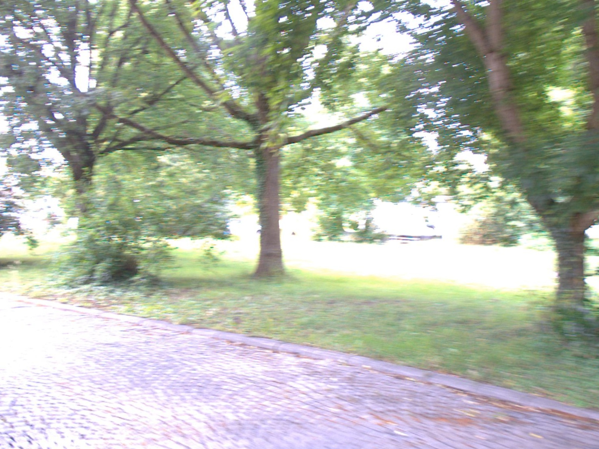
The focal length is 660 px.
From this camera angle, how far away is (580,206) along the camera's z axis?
20.2ft

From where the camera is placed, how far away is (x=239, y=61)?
6.97 m

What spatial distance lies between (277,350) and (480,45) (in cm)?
396

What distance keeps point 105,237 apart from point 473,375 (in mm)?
8943

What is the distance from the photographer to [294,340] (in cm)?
777

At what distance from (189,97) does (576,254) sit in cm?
1902

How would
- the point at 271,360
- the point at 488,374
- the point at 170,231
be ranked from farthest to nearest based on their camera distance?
the point at 170,231, the point at 271,360, the point at 488,374

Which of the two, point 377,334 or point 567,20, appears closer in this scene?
point 567,20

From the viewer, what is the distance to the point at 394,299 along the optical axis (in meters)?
11.7

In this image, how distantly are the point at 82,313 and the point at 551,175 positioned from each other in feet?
23.8

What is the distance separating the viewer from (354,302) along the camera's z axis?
37.3 ft

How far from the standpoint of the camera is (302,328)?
8526 millimetres

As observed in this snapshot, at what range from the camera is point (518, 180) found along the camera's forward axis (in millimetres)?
6303

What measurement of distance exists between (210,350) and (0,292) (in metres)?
6.63

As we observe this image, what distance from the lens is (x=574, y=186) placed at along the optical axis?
6.48 metres

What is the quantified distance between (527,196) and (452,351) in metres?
1.78

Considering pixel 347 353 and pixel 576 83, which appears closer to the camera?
pixel 347 353

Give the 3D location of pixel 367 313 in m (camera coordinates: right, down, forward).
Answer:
(1.00, 1.25, 9.73)

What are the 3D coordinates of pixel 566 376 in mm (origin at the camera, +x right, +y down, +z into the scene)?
(2426, 1313, 5884)

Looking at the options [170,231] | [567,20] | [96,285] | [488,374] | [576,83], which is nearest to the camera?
[567,20]

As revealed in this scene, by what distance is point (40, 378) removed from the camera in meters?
6.23

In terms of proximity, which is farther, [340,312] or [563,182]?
[340,312]

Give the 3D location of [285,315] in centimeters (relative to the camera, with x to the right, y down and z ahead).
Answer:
(-21, 127, 956)
